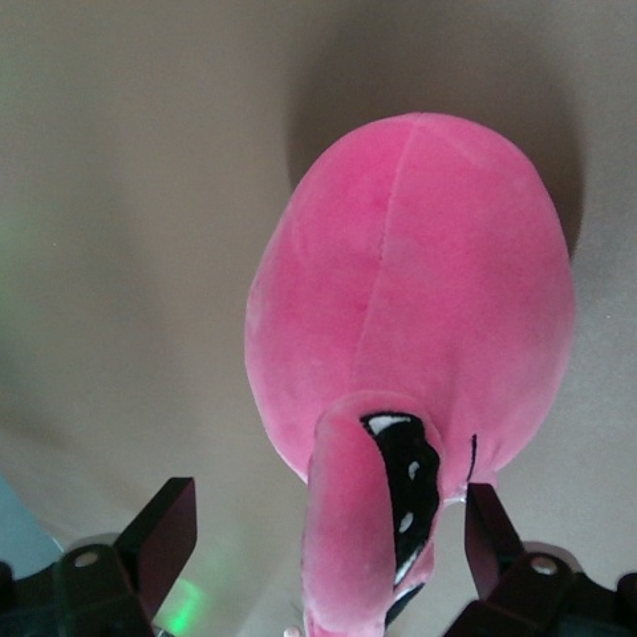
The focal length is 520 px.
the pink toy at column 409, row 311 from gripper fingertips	7.1 cm.
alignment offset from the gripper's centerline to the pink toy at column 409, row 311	Right by 2.5 cm, then up by 6.6 cm.
